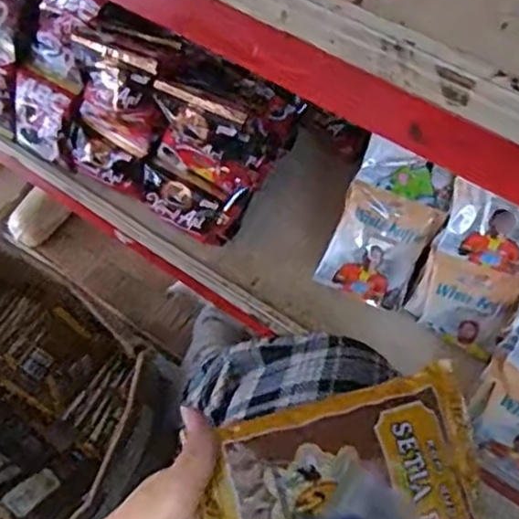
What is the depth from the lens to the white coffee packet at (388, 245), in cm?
58.9
